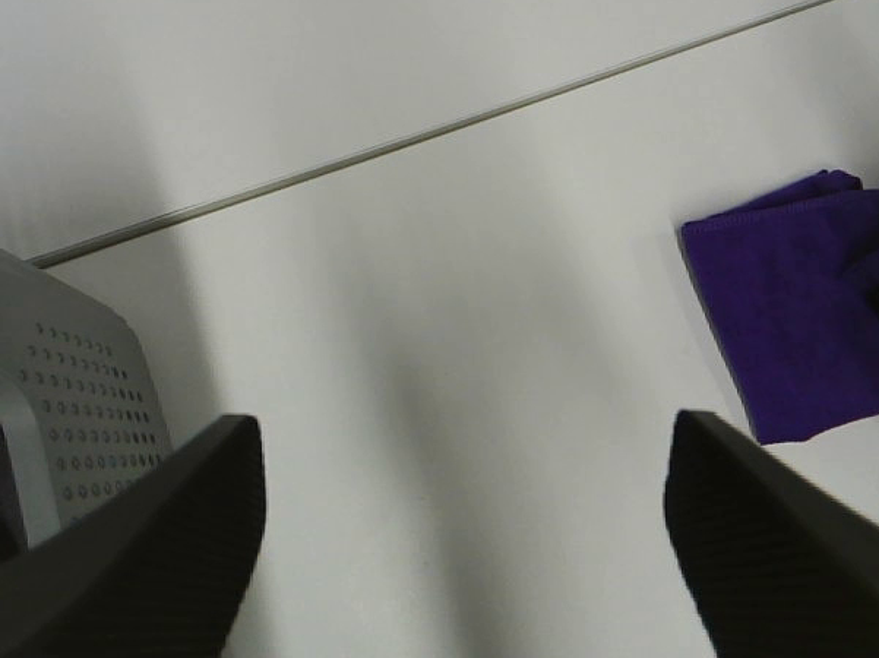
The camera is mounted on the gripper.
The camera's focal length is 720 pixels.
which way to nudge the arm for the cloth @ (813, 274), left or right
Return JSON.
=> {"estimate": "right"}
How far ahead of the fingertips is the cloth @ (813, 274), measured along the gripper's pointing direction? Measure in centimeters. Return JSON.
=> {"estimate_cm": 27.1}
